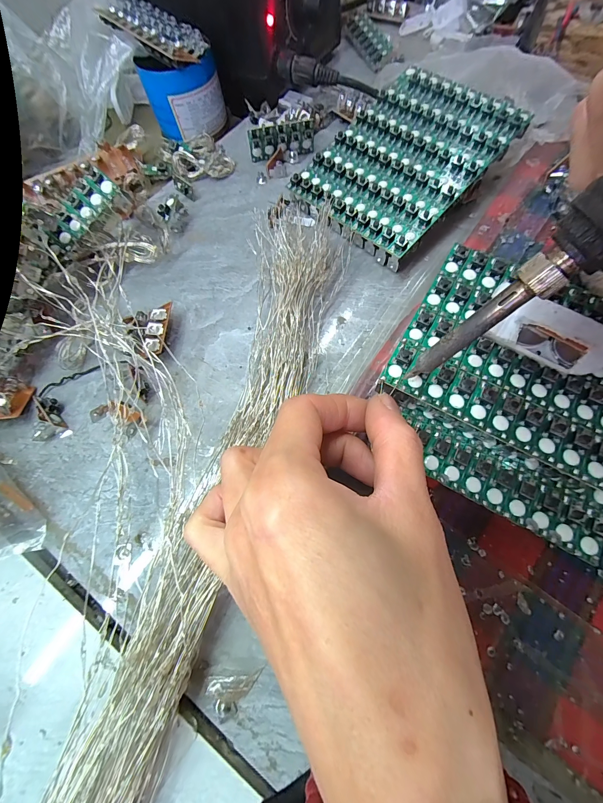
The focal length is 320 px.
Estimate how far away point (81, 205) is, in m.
0.18
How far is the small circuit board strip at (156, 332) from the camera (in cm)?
17.8
